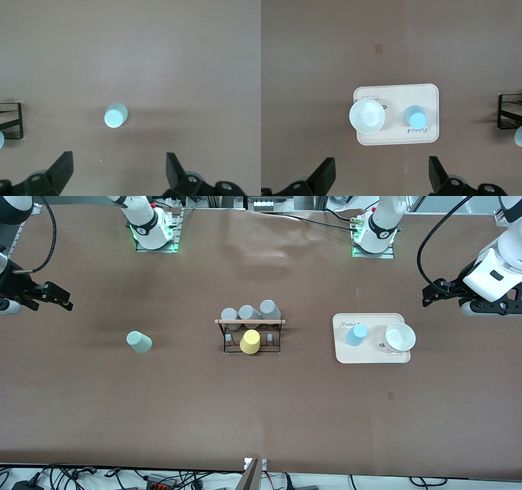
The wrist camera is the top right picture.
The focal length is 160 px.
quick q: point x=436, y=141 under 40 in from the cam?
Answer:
yes
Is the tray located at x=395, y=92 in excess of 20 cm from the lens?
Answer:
yes
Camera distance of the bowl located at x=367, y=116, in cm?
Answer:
~56.9 cm
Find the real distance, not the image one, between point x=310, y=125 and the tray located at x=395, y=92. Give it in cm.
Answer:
~34.6 cm
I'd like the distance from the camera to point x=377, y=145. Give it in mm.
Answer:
~602 mm
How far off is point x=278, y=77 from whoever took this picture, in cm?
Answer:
~56.5 cm
